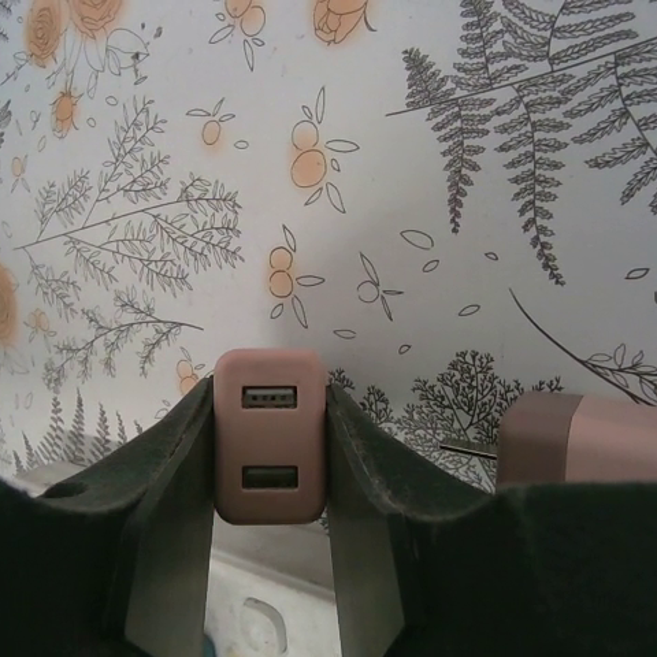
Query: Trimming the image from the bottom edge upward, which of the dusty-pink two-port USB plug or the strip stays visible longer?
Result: The dusty-pink two-port USB plug
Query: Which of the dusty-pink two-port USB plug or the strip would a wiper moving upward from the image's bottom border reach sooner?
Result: The strip
